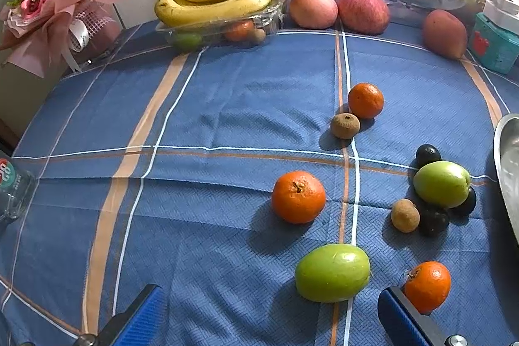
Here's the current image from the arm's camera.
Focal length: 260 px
The green apple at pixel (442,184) is fixed in place; which horizontal direction should the large orange at pixel (298,195) be shifted to reach it?
right

Estimate the width of the large orange at pixel (298,195): is it below 2cm?
no

